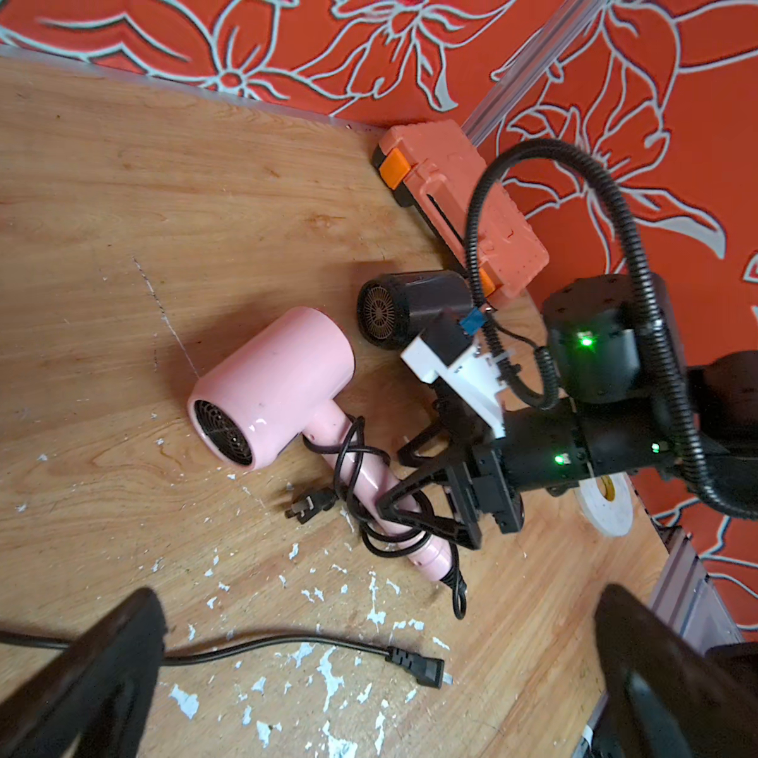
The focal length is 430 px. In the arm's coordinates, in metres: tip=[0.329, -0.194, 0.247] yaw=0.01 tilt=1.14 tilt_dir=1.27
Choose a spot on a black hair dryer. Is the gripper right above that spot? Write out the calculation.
Black hair dryer: at (412, 305)
Spot straight below the gripper: (167, 641)
Offset right in the picture ≈ 0.148 m
Offset up in the picture ≈ 0.265 m
Picture right, in the arm's axes = (cos(yaw), sin(yaw)) = (cos(0.01), sin(0.01)) = (1.000, 0.010)
Picture up, in the arm's axes = (-sin(yaw), cos(yaw)) = (-0.010, 1.000)
Move = offset right × picture right + offset up × picture up = 0.148 × (1.000, 0.010) + 0.265 × (-0.010, 1.000) = (0.145, 0.266) m
New position = tip + move = (0.329, -0.194) + (0.145, 0.266) = (0.474, 0.072) m
Length of the move = √(0.145² + 0.266²) = 0.303 m
Lined up (within 0.02 m)? 0.303 ≥ 0.02, so no
